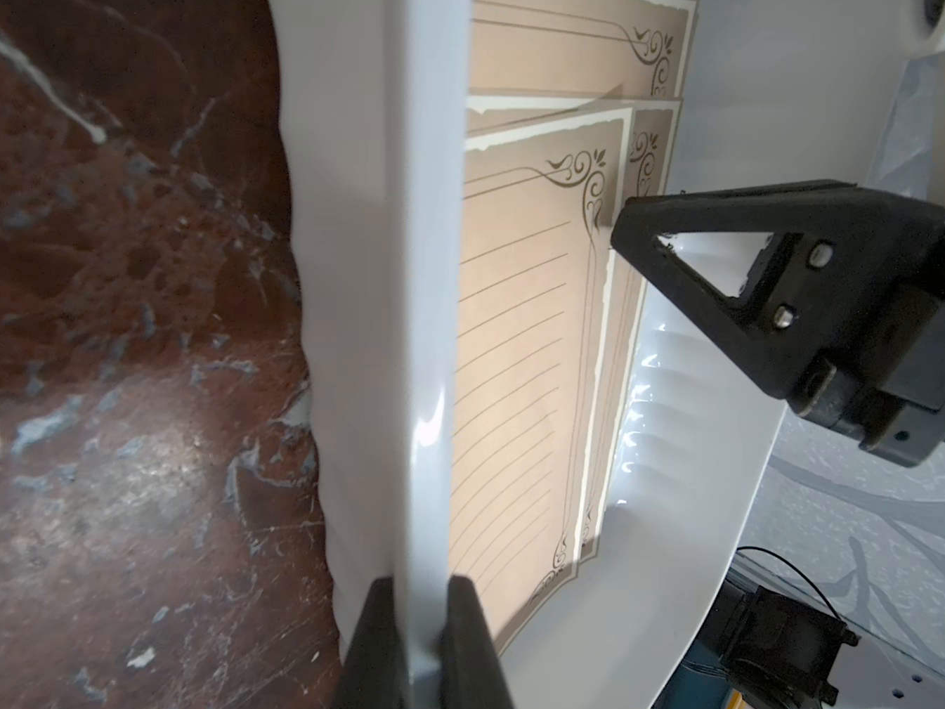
Fingertips to the top sheet @ (526, 351): how far?
a: 10.7 cm
b: 5.0 cm
c: 23.2 cm
a
